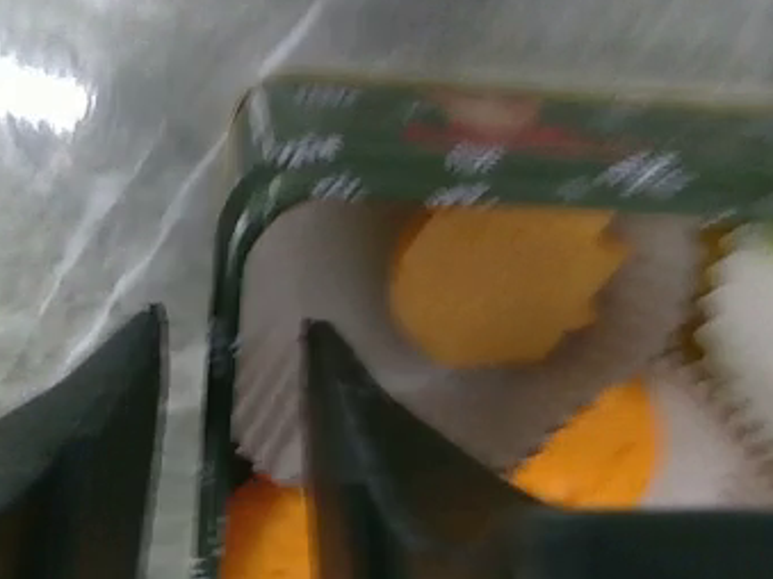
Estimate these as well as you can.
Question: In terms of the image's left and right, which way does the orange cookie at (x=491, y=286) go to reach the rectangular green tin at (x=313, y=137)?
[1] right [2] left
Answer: [2] left

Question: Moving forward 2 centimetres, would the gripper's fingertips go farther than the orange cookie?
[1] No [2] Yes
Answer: [2] Yes

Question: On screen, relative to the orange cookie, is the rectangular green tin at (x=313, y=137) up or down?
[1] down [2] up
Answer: [2] up

